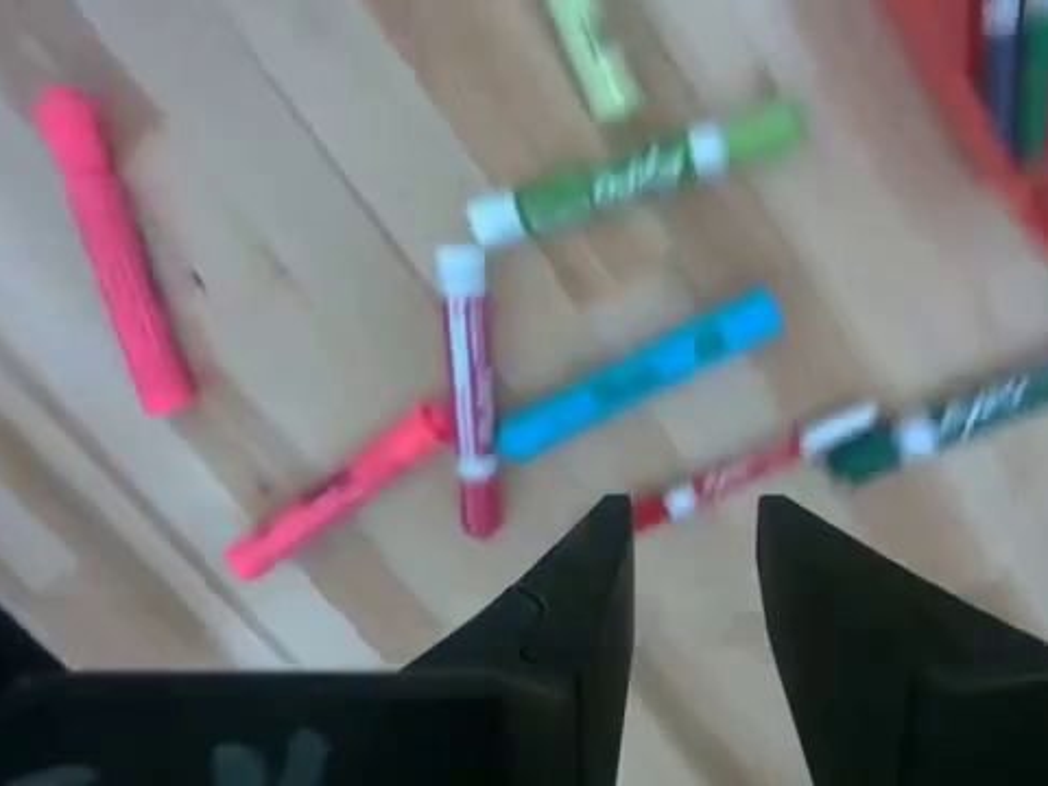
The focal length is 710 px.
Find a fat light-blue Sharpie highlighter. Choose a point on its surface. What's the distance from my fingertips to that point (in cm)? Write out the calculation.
Where the fingertips would meet: at (695, 517), depth ≈ 10.9 cm
Fat light-blue Sharpie highlighter: at (734, 328), depth ≈ 26.0 cm
Ahead = object depth − fingertip depth = 26.0 − 10.9 = 15.1 cm
Right of the fingertips ≈ 2.9 cm
Down from the fingertips ≈ -4.3 cm
Total distance = √(ahead² + right² + down²) = √(15.1² + 2.9² + (-4.3)²) = 16.0 cm
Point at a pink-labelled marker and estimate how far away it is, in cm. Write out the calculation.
Position in the image: (68, 118)
Opposite edges: (55, 85), (176, 410)
Span in the image = √((176 − 55)² + (410 − 85)²) = 347 px
Actual span ≈ 12.4 cm
Depth = focal length × actual span / span in the image = 710 × 12.4 / 347 = 25.4 cm
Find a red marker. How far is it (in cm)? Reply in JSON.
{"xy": [409, 444], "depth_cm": 28.5}
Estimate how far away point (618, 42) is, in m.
0.246
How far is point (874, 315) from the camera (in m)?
0.271
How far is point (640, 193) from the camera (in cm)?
24.9
